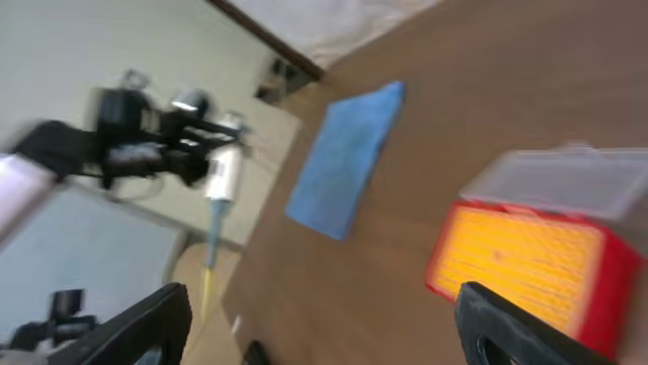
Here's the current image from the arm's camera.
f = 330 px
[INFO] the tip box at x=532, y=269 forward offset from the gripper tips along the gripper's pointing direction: 11.0cm
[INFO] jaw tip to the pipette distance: 36.8cm
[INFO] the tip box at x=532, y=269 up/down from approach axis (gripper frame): down by 8.7cm
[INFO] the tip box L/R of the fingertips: right
